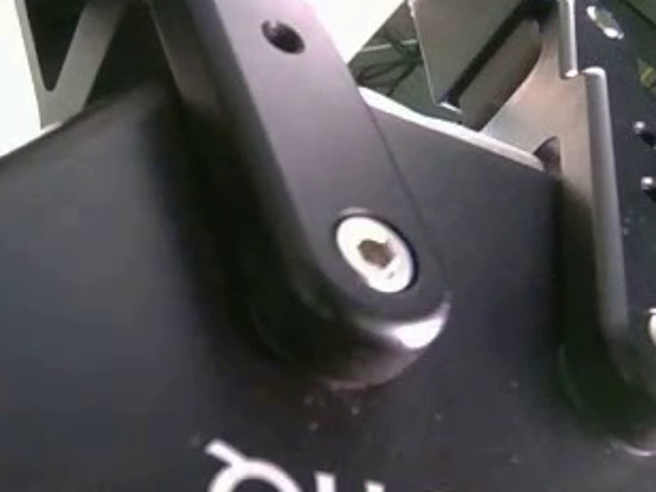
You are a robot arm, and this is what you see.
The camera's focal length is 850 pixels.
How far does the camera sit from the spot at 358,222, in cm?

The camera is 7.8 cm from the spot at 358,222.

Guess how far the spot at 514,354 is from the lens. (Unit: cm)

8.8 cm or so.

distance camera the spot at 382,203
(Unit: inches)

I'd estimate 3.2 in.

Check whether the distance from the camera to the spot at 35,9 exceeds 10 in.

no

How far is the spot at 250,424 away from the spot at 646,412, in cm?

Straight line: 4.2 cm.

